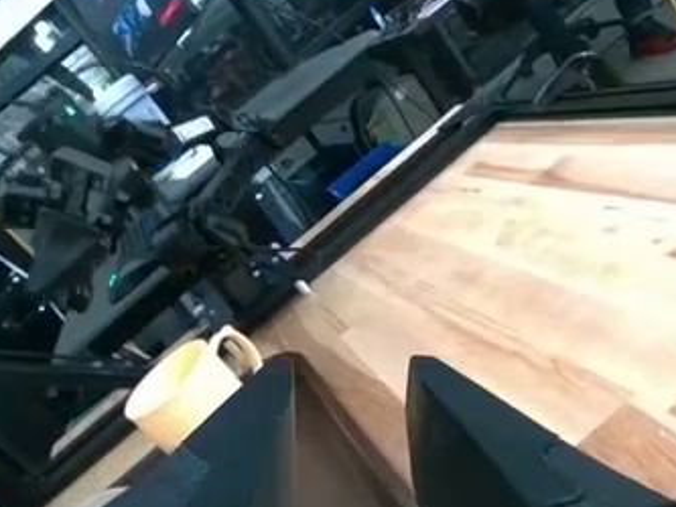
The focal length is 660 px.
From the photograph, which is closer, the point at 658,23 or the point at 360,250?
the point at 360,250

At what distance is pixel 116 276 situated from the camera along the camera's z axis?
1201mm

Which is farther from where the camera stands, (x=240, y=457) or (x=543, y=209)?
(x=543, y=209)

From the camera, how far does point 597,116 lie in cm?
65.5

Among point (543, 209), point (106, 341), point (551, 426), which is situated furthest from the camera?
point (106, 341)

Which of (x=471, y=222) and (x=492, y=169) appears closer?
(x=471, y=222)

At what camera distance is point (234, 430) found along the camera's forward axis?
0.249ft

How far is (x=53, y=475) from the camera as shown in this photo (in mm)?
761

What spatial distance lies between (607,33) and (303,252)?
10.185ft

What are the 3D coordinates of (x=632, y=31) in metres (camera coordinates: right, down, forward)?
(1.357, -1.031, 3.197)

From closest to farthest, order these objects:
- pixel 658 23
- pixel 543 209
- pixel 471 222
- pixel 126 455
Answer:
pixel 543 209, pixel 471 222, pixel 126 455, pixel 658 23

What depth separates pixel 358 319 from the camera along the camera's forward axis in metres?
0.62

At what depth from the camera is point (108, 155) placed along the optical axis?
695mm

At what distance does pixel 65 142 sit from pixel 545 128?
19.61 inches

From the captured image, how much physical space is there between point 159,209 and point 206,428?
0.69 m

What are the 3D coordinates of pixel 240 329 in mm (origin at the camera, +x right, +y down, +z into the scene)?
(-117, 90, 771)

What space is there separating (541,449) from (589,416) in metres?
0.31

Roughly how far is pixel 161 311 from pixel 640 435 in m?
0.93

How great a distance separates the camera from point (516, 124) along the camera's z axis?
0.79m

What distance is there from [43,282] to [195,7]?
0.74 meters

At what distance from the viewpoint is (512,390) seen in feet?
1.33

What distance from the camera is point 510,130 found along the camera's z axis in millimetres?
782

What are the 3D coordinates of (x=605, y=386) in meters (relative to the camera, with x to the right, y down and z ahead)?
(0.142, 0.071, 0.362)
